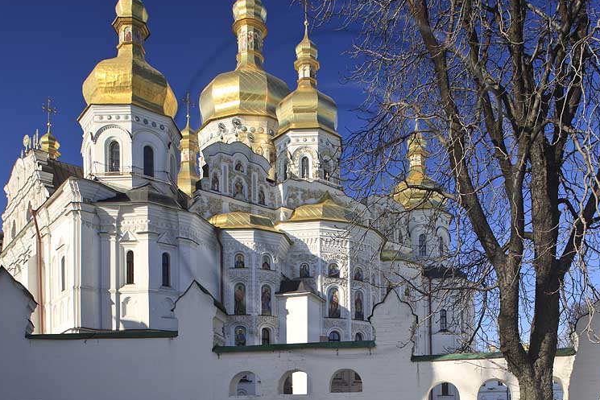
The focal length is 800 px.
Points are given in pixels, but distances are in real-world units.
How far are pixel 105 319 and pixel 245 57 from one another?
26372 mm

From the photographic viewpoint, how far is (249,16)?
56.0 meters

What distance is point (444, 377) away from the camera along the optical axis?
1390 centimetres

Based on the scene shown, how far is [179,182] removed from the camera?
48.6 metres

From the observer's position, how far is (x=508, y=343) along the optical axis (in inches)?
417

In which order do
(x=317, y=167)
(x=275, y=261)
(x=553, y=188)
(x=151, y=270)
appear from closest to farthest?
1. (x=553, y=188)
2. (x=151, y=270)
3. (x=275, y=261)
4. (x=317, y=167)

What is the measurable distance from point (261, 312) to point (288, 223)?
553 cm

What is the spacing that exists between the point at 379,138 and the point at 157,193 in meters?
26.2

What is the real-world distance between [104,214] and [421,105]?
86.2 feet

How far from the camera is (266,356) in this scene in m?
14.6

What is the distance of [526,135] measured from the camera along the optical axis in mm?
10088

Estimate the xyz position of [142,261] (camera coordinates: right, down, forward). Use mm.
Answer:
(-6676, 2633, 34448)

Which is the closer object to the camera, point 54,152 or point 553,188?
point 553,188

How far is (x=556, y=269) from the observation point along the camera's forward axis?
10.6 meters

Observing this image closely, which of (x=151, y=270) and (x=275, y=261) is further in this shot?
(x=275, y=261)

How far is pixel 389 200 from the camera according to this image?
10.8 meters

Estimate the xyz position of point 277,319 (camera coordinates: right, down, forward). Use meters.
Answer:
(-1.12, 5.98, 40.38)

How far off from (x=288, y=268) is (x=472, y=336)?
31.4 m

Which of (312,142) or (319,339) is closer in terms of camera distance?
(319,339)

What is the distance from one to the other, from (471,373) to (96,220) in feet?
78.4

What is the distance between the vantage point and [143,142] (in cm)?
3869

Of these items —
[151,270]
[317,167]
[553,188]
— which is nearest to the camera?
[553,188]

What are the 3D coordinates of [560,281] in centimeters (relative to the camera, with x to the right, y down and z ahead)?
(353, 110, 1069)
